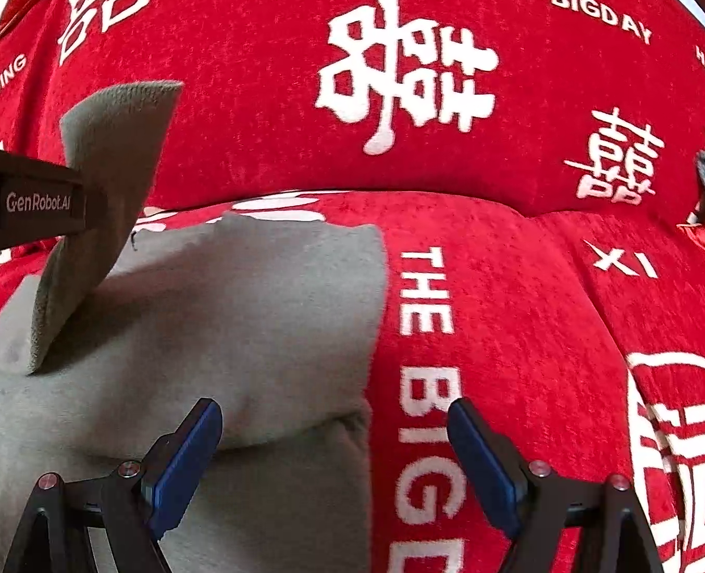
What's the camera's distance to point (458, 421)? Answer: 10.2 cm.
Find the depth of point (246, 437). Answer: 12.9 cm.
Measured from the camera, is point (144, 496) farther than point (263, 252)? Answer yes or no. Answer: No.
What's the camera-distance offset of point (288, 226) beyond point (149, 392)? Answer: 14.0 cm.
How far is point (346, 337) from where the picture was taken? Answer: 17.5 cm.
